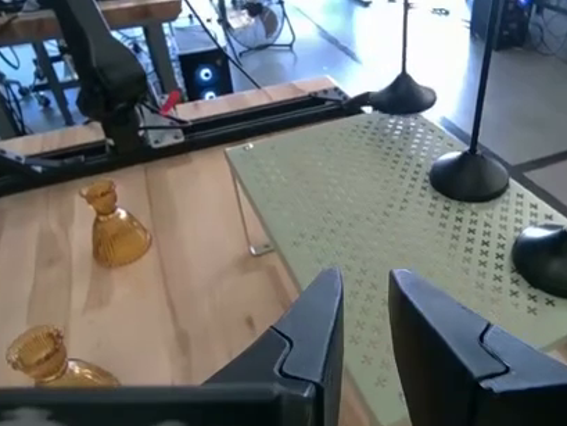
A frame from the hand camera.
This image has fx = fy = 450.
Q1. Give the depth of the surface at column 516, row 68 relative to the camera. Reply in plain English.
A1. 303.5 centimeters, roughly.

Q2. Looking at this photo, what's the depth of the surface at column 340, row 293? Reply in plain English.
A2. Depth: 9.2 centimeters.

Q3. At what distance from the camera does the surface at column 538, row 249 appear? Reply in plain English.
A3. That's 29.2 centimeters.

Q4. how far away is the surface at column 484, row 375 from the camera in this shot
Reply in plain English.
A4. Around 5.8 centimeters.

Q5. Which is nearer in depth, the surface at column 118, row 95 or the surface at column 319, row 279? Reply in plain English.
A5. The surface at column 319, row 279.

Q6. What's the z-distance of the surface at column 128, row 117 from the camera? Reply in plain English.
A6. Estimated at 69.9 centimeters.

